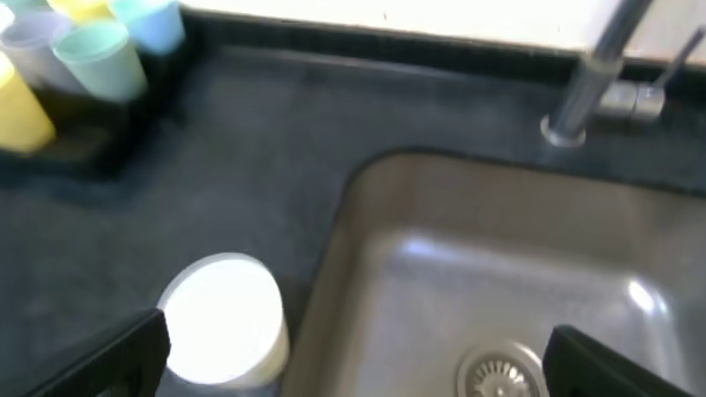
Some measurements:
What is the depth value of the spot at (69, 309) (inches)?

Seen from the camera, the spot at (69, 309) lies at a depth of 13.3 in.

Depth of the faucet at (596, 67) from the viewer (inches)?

Relative to the camera, the faucet at (596, 67) sits at a depth of 13.8 in.

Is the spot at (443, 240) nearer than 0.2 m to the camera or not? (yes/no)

No

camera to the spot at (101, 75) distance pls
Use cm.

In this image, the depth of the spot at (101, 75) is roughly 40.9 cm.

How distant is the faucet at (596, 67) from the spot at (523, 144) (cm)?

The distance of the spot at (523, 144) from the faucet at (596, 67) is about 9.9 cm.

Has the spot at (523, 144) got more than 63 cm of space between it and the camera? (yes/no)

No

